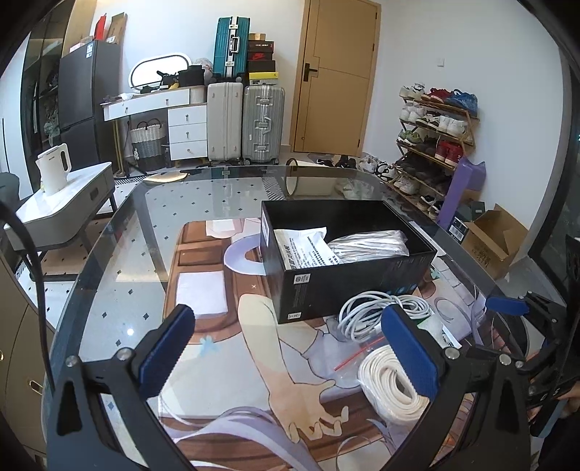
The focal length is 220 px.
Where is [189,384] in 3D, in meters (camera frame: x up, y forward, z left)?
(-0.119, 0.143, 0.082)

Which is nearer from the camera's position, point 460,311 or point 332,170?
point 460,311

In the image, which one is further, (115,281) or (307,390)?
(115,281)

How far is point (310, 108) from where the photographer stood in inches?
82.59

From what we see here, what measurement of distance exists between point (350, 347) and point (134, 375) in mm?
186

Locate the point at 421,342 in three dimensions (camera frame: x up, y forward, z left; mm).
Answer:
(-41, 71, -53)

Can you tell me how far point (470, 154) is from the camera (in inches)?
43.70

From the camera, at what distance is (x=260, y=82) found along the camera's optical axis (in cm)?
153.1

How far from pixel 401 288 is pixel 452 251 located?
22.5cm

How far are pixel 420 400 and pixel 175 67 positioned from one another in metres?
2.453

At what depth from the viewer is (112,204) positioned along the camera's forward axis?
37.65 inches

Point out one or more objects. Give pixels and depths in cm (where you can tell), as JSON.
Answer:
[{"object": "black box", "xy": [326, 290], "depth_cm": 19.0}, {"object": "shoe rack", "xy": [435, 138], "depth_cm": 132.8}, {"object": "grey coiled cable", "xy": [373, 315]}, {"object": "white pouch", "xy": [305, 246], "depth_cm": 23.1}, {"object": "glass table", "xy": [109, 254]}, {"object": "white rope coil", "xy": [392, 384]}]

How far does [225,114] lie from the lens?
5.084 feet

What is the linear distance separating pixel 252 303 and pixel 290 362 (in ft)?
0.246

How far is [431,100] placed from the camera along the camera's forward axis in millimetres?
1124

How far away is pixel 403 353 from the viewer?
7.9 centimetres

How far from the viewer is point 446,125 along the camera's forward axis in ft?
3.511

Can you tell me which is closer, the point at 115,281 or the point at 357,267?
the point at 357,267
